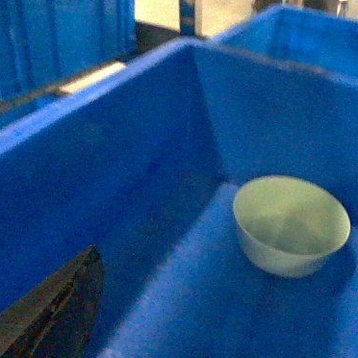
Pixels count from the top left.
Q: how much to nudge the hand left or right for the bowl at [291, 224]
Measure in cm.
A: Something like 6.2 centimeters to the right.
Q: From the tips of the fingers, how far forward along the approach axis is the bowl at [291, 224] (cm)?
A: About 28.1 centimeters along the axis.
